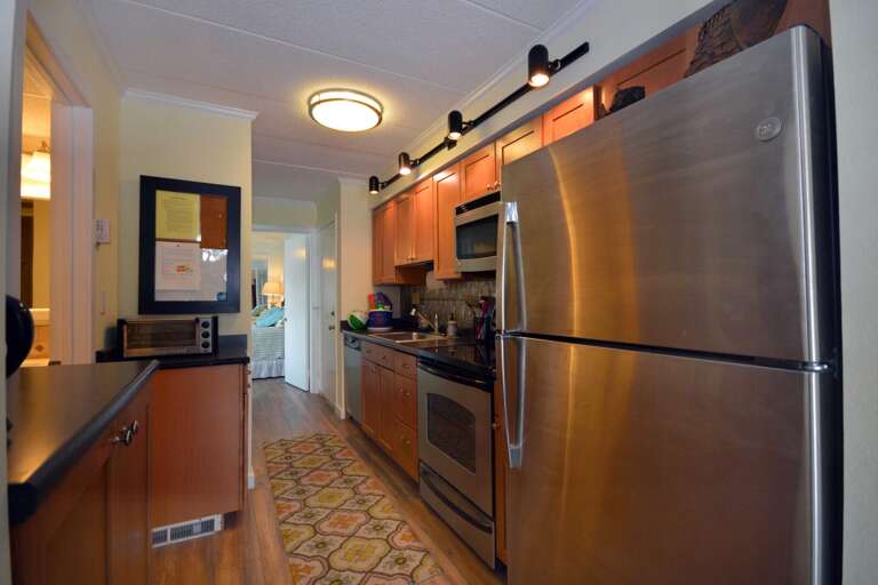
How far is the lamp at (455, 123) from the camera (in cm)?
221.5
